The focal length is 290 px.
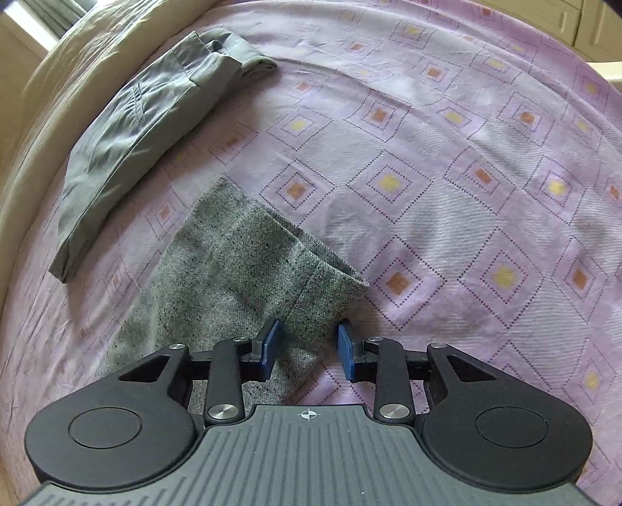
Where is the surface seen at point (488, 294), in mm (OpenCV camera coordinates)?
(93, 17, 130)

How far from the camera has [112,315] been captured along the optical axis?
218 millimetres

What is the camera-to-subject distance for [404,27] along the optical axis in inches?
8.04

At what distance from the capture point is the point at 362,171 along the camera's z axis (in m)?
0.17

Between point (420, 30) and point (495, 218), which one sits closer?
point (495, 218)

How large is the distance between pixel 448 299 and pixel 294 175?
0.12m

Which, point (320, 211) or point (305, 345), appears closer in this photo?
point (305, 345)

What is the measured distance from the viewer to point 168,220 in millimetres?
218

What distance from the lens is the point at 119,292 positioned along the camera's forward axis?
0.22m

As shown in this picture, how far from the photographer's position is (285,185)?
0.19 metres

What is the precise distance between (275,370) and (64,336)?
289 millimetres

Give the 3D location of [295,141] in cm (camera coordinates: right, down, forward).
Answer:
(-1.0, -8.7, 19.8)

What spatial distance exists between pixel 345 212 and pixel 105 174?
0.26 metres

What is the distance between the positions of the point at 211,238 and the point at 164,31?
0.51 m

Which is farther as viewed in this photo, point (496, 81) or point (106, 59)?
point (106, 59)

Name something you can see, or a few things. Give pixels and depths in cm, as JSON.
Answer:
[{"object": "folded grey-green garment", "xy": [147, 125], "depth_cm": 23.1}]

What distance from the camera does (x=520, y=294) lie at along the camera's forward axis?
12.2 centimetres

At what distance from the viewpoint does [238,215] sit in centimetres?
18.3
